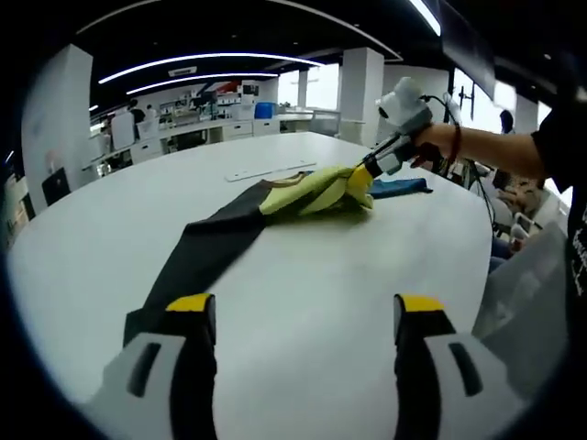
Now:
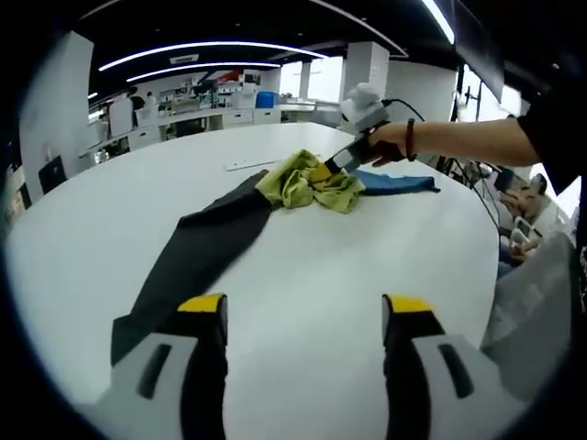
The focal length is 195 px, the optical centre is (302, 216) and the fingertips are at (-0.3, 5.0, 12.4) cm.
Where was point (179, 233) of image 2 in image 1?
[186, 238]
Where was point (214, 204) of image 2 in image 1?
[218, 213]
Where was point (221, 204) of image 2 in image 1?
[225, 213]
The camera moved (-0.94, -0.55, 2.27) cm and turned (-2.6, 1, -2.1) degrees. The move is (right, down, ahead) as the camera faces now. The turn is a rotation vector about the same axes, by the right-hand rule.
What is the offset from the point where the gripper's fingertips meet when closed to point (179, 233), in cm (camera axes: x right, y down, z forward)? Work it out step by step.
Match in image 1: (186, 238)
Lens distortion: too large to triangulate
Depth by eye ≈ 24.4 cm
Right of the camera ≈ -18.1 cm
Down from the camera ≈ 2.5 cm
From the fingertips = (right, down, depth) − fingertips = (-18.1, 2.5, 24.4) − (-0.3, 5.0, 12.4) = (-17.8, -2.5, 12.0) cm
Between the fingers? no
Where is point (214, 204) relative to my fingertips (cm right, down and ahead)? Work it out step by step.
Match in image 1: (218, 213)
Lens distortion: small
Corrected for the turn = (218, 213) rotated by (2.6, -1, 2.1) degrees = (214, 201)
Parallax in y = 201 − 204 = -3 px, too small to triangulate
Depth by eye ≈ 30.4 cm
Right of the camera ≈ -14.8 cm
Down from the camera ≈ -1.9 cm
From the fingertips = (right, down, depth) − fingertips = (-14.8, -1.9, 30.4) − (-0.3, 5.0, 12.4) = (-14.5, -6.9, 18.0) cm
Between the fingers? no
